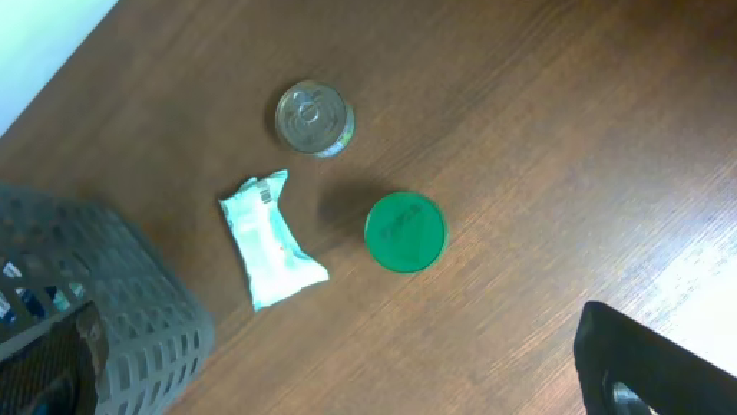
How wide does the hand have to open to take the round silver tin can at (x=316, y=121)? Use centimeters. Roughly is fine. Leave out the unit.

8

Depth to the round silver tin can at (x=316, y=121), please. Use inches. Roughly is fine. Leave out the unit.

18

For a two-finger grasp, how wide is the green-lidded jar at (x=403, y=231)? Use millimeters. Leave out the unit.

66

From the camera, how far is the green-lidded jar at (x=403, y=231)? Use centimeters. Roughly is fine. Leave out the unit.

38

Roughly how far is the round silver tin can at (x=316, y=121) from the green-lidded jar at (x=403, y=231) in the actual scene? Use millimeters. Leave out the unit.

150

